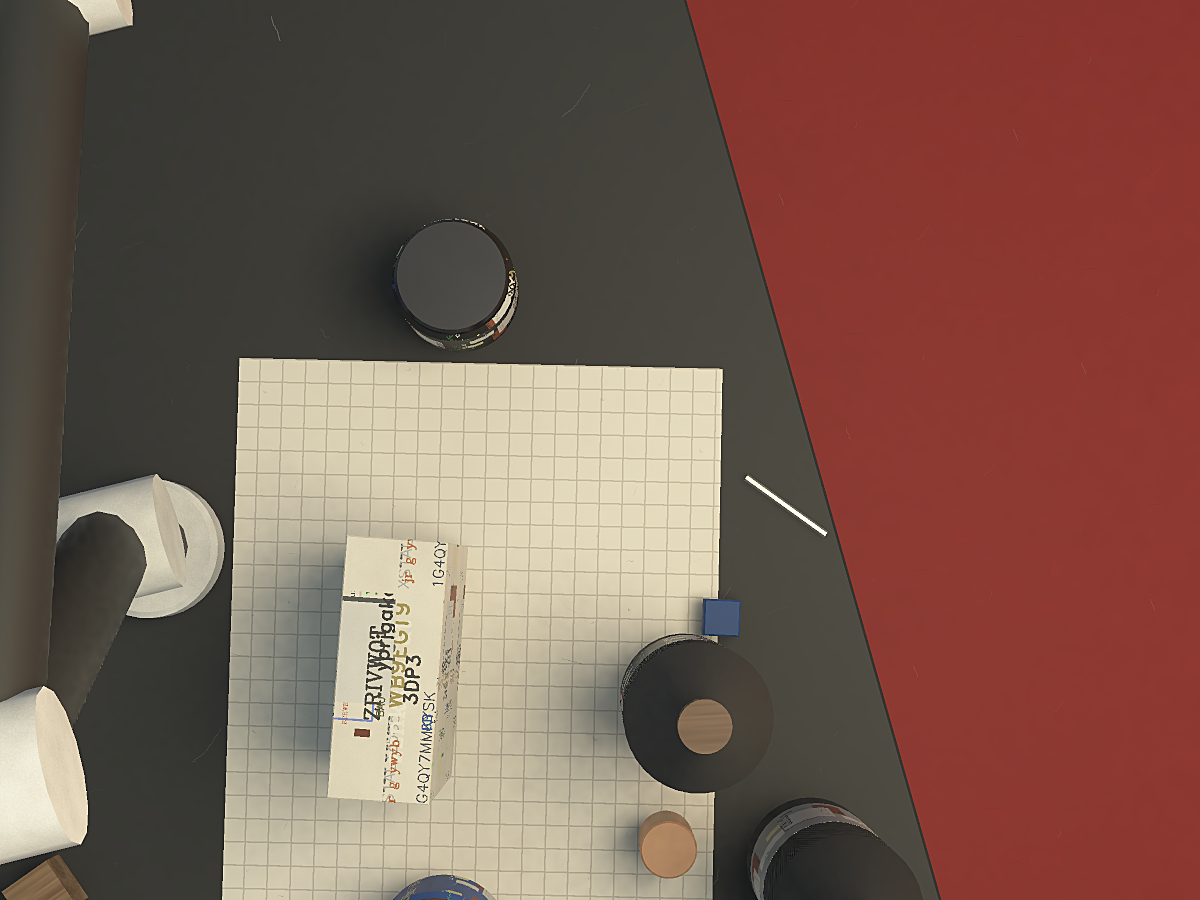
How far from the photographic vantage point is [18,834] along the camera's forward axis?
969 mm

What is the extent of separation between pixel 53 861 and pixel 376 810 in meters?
0.220

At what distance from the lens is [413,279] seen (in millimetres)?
1458

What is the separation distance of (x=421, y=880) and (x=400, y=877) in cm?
2.4

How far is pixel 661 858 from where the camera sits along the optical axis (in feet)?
4.807

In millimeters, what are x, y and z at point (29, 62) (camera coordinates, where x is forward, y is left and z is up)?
(1116, 285, 193)

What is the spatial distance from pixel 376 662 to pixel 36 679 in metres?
0.351

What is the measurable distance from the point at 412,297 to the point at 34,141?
0.393 meters

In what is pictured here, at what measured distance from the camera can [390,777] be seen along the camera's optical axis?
4.371 feet

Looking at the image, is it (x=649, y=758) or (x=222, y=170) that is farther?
(x=222, y=170)

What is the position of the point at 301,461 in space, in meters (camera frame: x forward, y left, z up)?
(1.550, 0.207, -0.008)

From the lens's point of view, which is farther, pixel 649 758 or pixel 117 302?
pixel 117 302

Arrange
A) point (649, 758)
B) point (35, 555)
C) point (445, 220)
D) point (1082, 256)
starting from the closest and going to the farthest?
point (35, 555), point (649, 758), point (445, 220), point (1082, 256)

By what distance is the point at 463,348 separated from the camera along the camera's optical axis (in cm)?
152.5

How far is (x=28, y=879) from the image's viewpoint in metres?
1.498

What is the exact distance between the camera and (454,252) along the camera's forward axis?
145.9cm

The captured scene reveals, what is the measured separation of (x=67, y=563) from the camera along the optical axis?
49.29 inches

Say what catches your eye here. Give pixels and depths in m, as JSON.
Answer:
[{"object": "cylinder", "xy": [667, 844], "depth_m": 1.466}]
